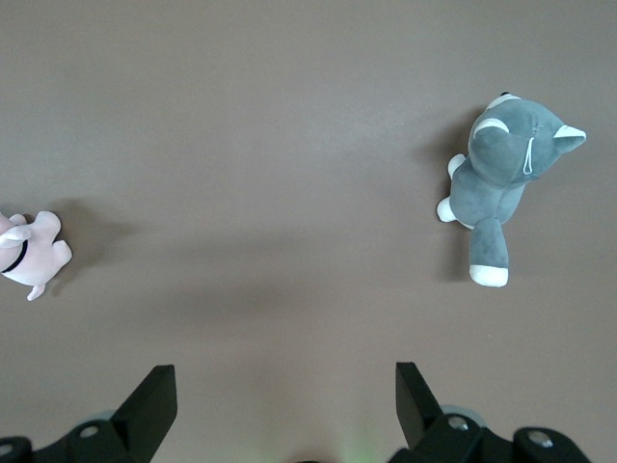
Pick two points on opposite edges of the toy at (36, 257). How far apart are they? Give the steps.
Real span ~ 13.5 cm
Endpoints: (36, 217), (36, 297)
Span in the image = 297 - 217 = 80 px
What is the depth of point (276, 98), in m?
0.599
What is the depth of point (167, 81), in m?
0.596
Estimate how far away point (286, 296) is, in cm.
64.9
